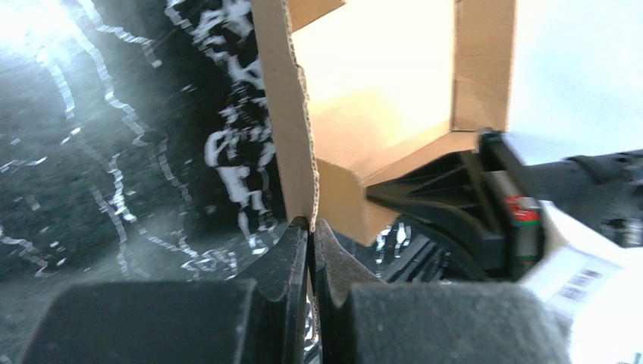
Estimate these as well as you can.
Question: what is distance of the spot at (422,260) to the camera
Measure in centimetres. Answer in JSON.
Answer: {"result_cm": 43.6}

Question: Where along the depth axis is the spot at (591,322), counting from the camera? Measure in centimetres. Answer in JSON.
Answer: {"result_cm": 11.5}

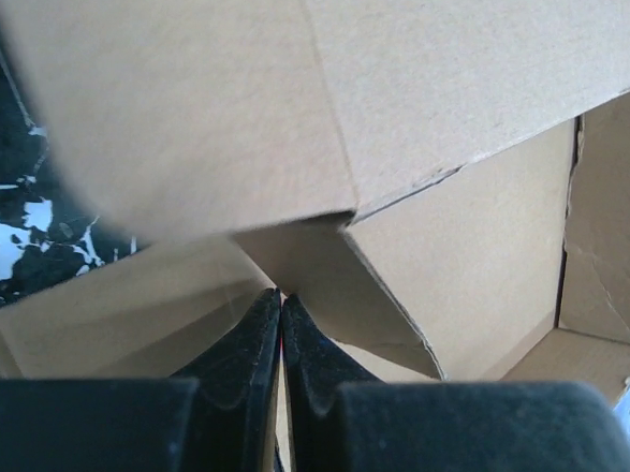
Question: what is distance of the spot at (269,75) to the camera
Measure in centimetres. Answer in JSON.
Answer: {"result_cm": 8.4}

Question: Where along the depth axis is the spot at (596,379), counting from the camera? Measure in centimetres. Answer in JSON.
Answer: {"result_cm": 30.3}

